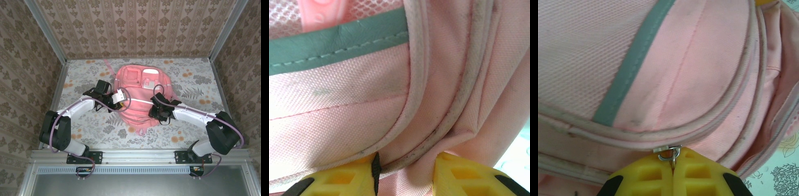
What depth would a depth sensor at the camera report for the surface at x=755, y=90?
4.5 in
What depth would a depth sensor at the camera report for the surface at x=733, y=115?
4.1 in
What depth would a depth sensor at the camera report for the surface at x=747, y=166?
4.2 in
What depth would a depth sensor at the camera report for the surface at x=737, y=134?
4.2 in
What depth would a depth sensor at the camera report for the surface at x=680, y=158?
3.0 in
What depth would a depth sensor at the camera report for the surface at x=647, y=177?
2.9 in
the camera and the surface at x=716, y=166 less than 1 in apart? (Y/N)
N
